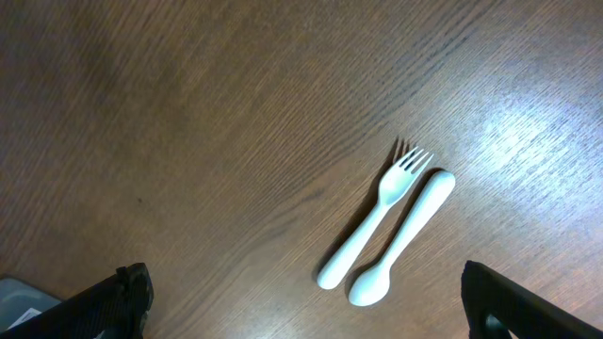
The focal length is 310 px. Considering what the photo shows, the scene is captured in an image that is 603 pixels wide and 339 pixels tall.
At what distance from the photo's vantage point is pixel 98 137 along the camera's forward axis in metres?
0.248

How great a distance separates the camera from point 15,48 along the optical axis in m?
0.225

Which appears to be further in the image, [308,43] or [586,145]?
[586,145]

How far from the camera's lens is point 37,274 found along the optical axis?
298 mm

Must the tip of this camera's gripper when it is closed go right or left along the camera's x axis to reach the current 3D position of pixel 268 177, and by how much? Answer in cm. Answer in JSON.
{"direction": "left", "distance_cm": 2.6}

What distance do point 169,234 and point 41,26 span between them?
187mm

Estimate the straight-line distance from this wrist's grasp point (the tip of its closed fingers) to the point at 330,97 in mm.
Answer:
170

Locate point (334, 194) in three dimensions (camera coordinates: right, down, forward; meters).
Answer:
(0.031, 0.023, 0.265)

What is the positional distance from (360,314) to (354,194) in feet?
0.455

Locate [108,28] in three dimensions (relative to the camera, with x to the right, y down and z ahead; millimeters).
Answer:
(-138, -101, 219)

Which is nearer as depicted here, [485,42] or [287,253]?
[485,42]

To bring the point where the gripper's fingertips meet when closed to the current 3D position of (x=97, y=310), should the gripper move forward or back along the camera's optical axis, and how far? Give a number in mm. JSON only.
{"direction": "back", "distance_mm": 23}

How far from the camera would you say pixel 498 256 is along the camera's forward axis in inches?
11.36

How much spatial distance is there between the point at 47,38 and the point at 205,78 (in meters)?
0.117

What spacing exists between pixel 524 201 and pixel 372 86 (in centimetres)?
17.4

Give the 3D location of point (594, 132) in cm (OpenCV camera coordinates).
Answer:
(24.0, -2.9, 24.6)

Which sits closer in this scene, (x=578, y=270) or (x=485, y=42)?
(x=485, y=42)

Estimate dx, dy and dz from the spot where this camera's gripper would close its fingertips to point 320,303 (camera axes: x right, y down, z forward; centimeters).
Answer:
(2.3, 10.2, 21.4)

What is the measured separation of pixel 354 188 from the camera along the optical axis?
0.264 metres

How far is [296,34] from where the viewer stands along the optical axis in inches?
8.69

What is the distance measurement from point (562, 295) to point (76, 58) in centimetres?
48.7

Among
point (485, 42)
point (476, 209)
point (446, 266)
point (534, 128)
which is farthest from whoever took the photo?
point (446, 266)

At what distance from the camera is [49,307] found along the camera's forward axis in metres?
0.303

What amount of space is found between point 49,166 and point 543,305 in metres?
0.329

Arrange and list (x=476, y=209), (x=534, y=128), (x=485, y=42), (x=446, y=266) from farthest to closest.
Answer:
(x=446, y=266) > (x=476, y=209) > (x=534, y=128) > (x=485, y=42)

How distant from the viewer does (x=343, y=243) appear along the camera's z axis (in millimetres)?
283

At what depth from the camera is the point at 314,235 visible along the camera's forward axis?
0.920ft
